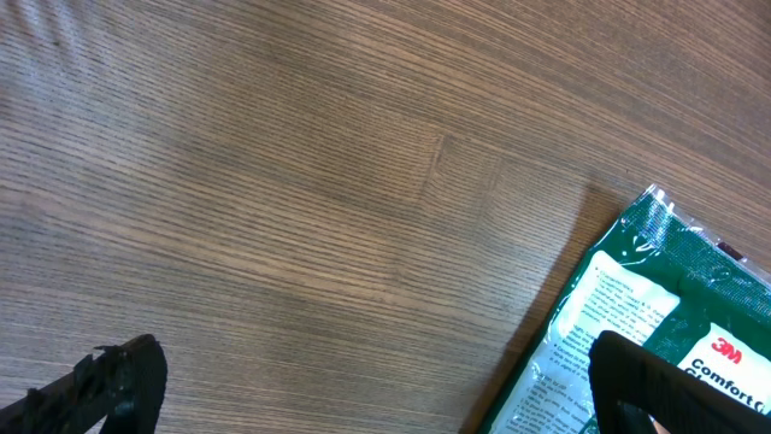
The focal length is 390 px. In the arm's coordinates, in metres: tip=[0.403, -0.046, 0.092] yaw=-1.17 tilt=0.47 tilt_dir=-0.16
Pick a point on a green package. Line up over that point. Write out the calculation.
Green package: at (665, 287)
Spot straight below the gripper: (330, 272)
Gap right in the picture ≈ 0.196 m
Gap up in the picture ≈ -0.015 m
Picture right, in the arm's axes = (cos(yaw), sin(yaw)) = (cos(-1.17), sin(-1.17)) = (0.390, -0.921)
Picture up, in the arm's axes = (-sin(yaw), cos(yaw)) = (0.921, 0.390)
Move = gap right * picture right + gap up * picture up = 0.196 * (0.390, -0.921) + (-0.015) * (0.921, 0.390) = (0.063, -0.186) m
Goal = tip + move = (0.403, -0.046) + (0.063, -0.186) = (0.466, -0.232) m
Length of the move = sqrt(0.063^2 + (-0.186)^2) = 0.196 m
Lined up to begin with (within 0.02 m)? 0.196 >= 0.02, so no
